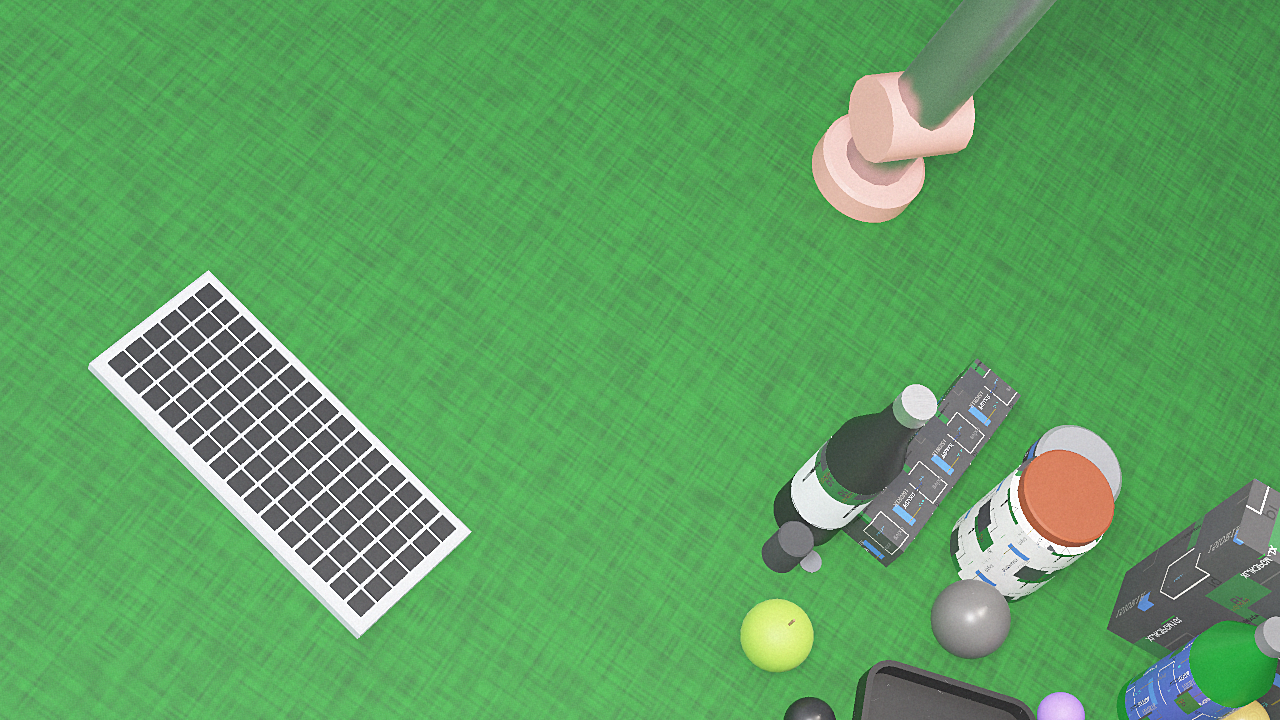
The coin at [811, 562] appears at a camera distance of 2.11 meters.
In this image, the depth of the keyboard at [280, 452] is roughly 1.97 meters.
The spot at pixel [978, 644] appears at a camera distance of 2.07 meters.
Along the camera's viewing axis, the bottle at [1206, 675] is 2.02 meters out.
